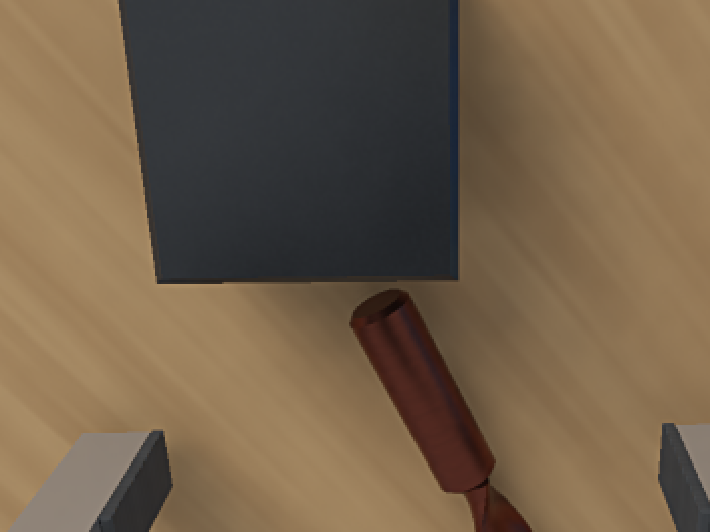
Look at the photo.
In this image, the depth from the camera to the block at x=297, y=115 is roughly 4.6 in.
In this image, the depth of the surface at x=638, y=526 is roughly 6.6 in.
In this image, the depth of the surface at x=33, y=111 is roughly 6.0 in.
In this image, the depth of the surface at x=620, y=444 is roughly 6.4 in.
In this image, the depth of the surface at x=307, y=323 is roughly 6.3 in.
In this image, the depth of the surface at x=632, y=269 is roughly 6.0 in.
